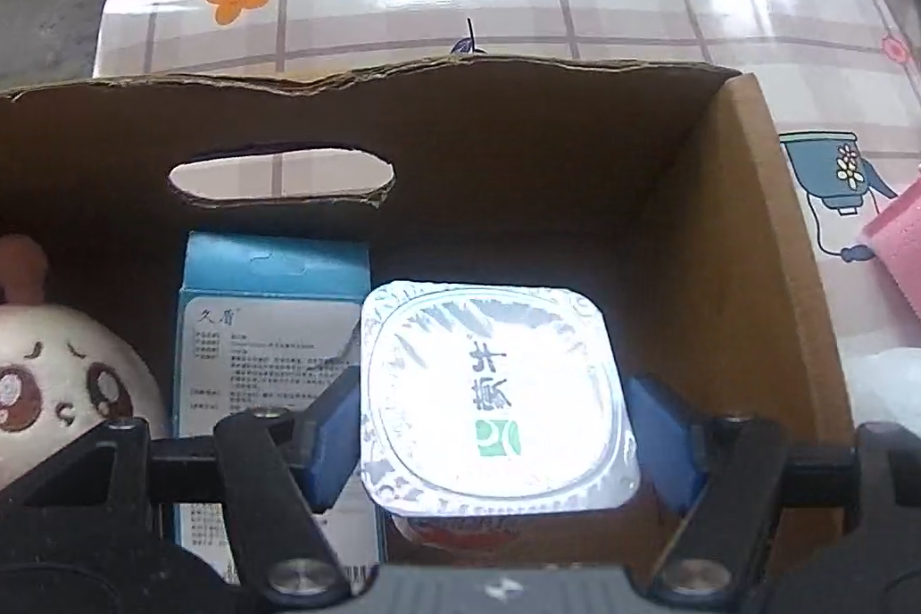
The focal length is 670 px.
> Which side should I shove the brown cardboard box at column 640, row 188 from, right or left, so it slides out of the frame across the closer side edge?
left
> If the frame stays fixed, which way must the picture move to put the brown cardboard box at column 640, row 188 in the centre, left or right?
left
